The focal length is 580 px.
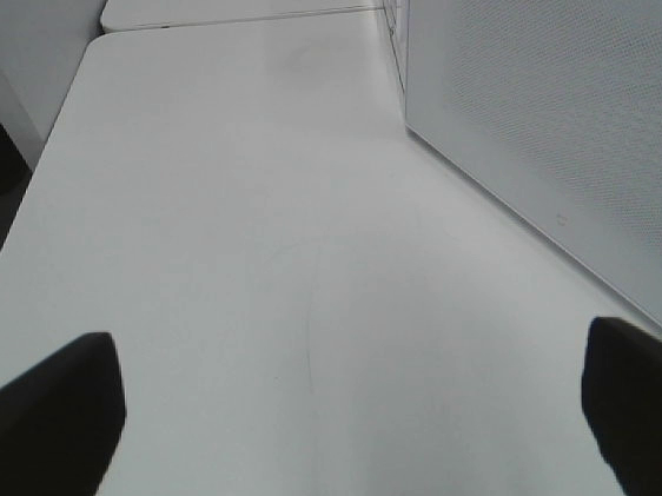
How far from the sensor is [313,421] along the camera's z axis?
0.37 meters

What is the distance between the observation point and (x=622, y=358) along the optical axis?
0.10 meters

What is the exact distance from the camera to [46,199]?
20.87 inches

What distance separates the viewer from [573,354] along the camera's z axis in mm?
386

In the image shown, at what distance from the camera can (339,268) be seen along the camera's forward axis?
1.473 ft

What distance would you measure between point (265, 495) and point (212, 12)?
59.3 cm

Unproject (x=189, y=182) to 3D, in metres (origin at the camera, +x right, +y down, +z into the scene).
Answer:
(-0.129, -0.060, 0.528)

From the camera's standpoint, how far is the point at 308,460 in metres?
0.36

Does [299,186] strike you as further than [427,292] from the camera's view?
Yes

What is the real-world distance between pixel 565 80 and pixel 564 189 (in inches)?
3.16

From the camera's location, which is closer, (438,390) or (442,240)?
(438,390)

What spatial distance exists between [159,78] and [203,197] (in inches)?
8.14

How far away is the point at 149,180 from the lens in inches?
21.04

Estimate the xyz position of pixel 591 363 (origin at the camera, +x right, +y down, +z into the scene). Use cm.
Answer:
(5.2, 2.3, 11.8)

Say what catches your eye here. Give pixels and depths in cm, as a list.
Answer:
- microwave door [562,83]: 35.1 cm

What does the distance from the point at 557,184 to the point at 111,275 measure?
343 millimetres

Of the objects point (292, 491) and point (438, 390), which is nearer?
point (292, 491)

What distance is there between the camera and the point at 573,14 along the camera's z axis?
0.32 meters
